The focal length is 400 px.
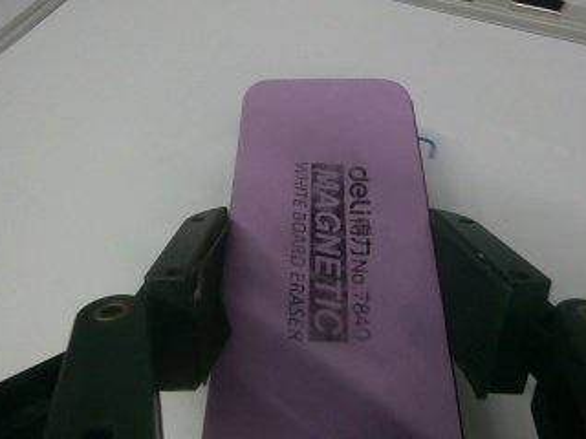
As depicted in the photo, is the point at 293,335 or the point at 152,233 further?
the point at 152,233

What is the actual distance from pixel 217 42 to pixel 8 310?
0.143m

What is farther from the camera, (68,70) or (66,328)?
(68,70)

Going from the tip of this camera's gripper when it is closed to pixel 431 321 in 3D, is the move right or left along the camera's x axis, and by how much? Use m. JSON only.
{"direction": "right", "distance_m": 0.020}

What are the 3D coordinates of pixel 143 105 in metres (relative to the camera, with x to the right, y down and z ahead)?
(-0.067, -0.052, 0.178)

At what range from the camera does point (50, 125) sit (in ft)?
0.603

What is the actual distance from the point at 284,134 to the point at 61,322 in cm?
10.2

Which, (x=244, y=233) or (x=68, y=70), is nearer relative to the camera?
(x=244, y=233)

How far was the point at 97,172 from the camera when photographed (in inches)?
6.45

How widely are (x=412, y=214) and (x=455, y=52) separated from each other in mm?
105

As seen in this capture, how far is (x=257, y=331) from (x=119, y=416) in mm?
35

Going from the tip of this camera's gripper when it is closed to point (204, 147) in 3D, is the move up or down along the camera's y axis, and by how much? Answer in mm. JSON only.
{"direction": "up", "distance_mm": 36}

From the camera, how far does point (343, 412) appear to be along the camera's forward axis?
0.233ft

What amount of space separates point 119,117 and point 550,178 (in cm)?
17.1

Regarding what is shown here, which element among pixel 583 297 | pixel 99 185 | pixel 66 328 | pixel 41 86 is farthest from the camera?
pixel 41 86

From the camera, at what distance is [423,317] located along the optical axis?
0.078m

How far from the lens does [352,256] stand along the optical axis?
8.3cm

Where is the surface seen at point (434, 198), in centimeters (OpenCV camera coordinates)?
(4.6, -0.7, 13.1)

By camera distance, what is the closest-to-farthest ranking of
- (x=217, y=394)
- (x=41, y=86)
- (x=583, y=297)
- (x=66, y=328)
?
(x=217, y=394)
(x=583, y=297)
(x=66, y=328)
(x=41, y=86)

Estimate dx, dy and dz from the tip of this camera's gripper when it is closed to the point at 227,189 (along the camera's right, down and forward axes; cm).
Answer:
(-3.1, -1.8, 3.5)

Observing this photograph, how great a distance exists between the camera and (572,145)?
13.2cm

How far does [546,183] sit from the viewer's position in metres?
0.127

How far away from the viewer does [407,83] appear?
156 mm

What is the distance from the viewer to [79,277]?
0.141m

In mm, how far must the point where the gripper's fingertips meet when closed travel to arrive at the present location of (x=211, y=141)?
73

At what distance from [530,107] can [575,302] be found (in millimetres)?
101

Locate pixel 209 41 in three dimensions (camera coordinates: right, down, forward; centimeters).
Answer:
(-4.0, -8.6, 19.1)
